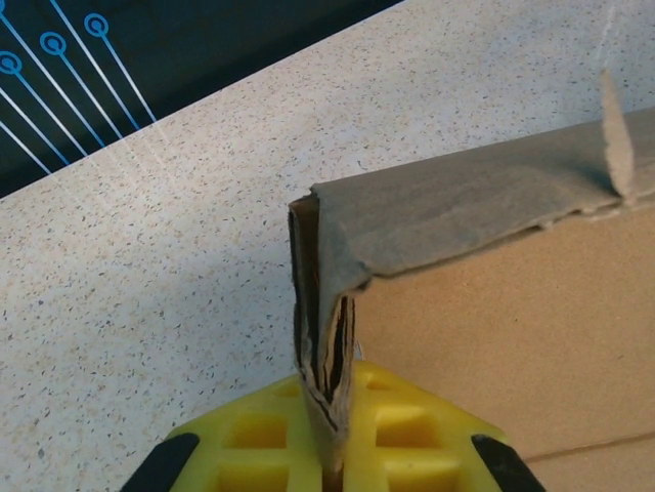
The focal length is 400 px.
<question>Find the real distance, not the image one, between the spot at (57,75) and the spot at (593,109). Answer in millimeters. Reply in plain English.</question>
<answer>The distance is about 436 millimetres.</answer>
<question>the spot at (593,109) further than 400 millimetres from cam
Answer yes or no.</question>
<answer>No</answer>
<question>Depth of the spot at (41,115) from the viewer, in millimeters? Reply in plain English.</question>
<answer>Its depth is about 346 millimetres.</answer>
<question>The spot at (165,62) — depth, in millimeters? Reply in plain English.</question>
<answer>Close to 373 millimetres.</answer>
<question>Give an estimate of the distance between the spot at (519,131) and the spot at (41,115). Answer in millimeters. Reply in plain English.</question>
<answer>Somewhere around 401 millimetres.</answer>
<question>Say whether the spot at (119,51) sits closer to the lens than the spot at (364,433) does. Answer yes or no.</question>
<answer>No</answer>
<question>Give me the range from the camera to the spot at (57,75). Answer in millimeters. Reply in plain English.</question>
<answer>Estimated at 334 millimetres.</answer>
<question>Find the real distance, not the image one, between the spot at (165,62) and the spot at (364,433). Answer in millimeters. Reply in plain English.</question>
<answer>approx 402 millimetres</answer>
